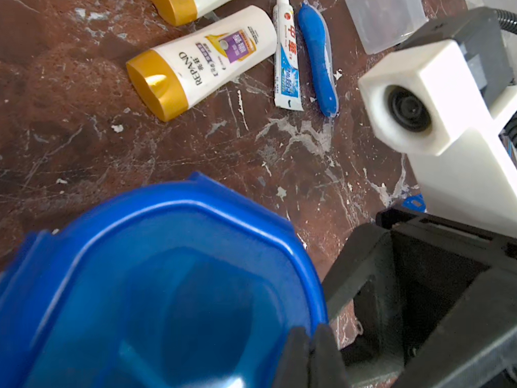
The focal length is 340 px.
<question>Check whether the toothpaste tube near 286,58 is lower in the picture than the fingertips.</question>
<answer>no</answer>
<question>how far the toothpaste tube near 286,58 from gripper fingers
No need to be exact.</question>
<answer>25 centimeters</answer>
